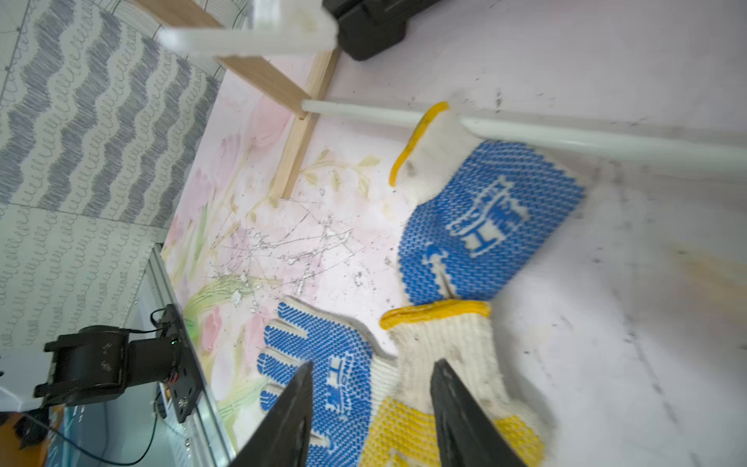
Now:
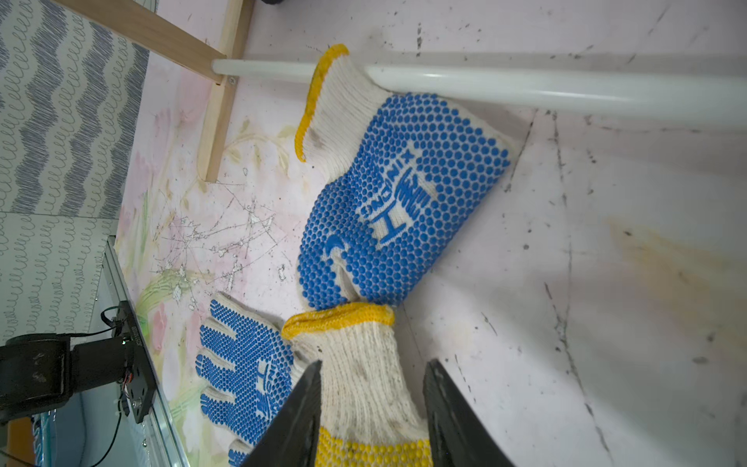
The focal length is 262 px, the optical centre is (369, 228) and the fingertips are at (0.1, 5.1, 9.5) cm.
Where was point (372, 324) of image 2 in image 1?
[472, 315]
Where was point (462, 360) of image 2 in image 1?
[540, 352]
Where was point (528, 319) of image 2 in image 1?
[601, 317]
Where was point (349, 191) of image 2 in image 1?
[439, 211]
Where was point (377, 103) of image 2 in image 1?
[472, 146]
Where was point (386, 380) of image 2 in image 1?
[483, 362]
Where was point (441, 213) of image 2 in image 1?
[531, 231]
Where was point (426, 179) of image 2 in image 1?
[519, 204]
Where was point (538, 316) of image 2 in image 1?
[609, 315]
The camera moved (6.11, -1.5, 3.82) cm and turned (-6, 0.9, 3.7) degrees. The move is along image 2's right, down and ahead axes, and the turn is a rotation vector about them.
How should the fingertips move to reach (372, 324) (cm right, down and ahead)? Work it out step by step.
Match in image 1: (472, 315)
Lens distortion: small
Corrected for the turn = (472, 315) rotated by (6, -0.9, -3.7) degrees = (469, 279)
Parallax in x = 469 - 372 = 97 px
Pixels from centre = 469 - 369 = 100 px
Depth = (focal length · move right - pixels from centre · move ahead) / parallax = (262 · 6.11 - 100 · 3.82) / 97 = (1600.82 - 382) / 97 = 1218.82 / 97 = 12.6 cm
Right of the camera ≈ 0.1 cm
Down from the camera ≈ 4.3 cm
From the fingertips = (right, down, depth) - fingertips = (0.1, 4.3, 12.6) - (0.1, 5.1, 9.5) = (0.0, -0.8, 3.1) cm
Between the fingers? no
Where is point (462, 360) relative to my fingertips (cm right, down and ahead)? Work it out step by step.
Match in image 1: (540, 352)
Lens distortion: small
Corrected for the turn = (540, 352) rotated by (6, -0.9, -3.7) degrees = (534, 308)
Parallax in x = 534 - 462 = 72 px
Pixels from centre = 534 - 369 = 165 px
Depth = (focal length · move right - pixels from centre · move ahead) / parallax = (262 · 6.11 - 165 · 3.82) / 72 = (1600.82 - 630.3) / 72 = 970.52 / 72 = 13.5 cm
Right of the camera ≈ 4.8 cm
Down from the camera ≈ 6.3 cm
From the fingertips = (right, down, depth) - fingertips = (4.8, 6.3, 13.5) - (0.1, 5.1, 9.5) = (4.7, 1.2, 4.0) cm
Between the fingers? no
